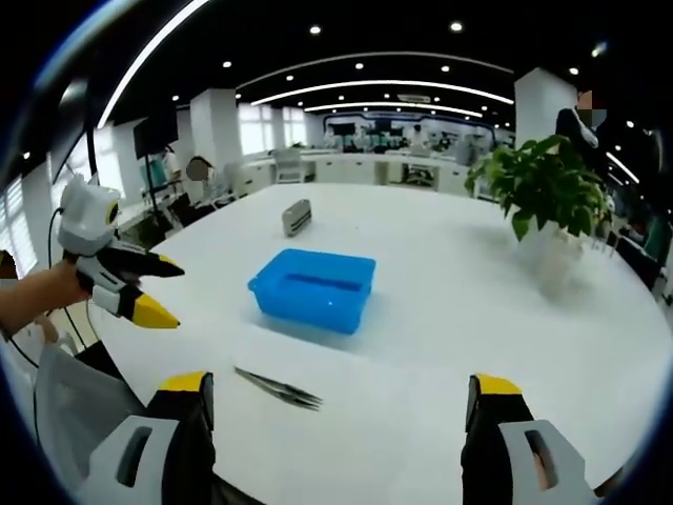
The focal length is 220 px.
> From where this photo was taken, how far away is the blue rectangular container near (312, 288)? Round it. Reply in plain English.
The depth is 0.4 meters.
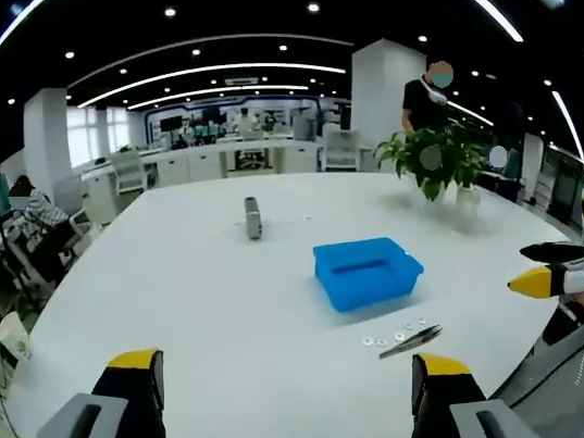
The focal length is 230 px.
> From where this photo was taken, how far away is the spot at pixel (159, 160)? Round it. Reply in plain English.
The depth is 2.4 meters.
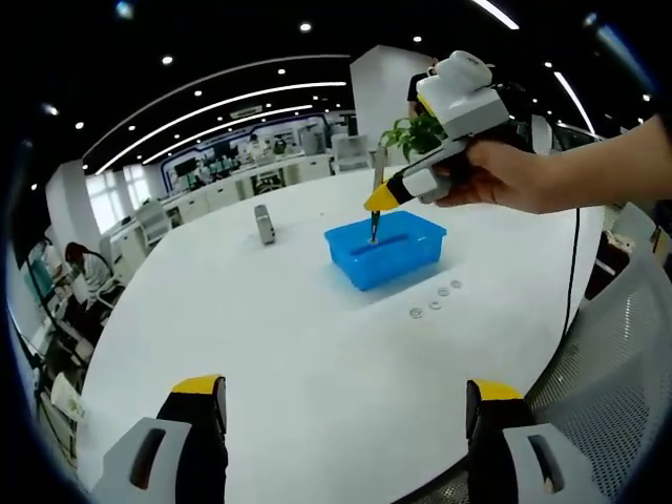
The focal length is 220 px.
> From where this photo was taken, how far away is the blue container near (384, 253)? Round it. Reply in plain English.
The depth is 0.3 meters.
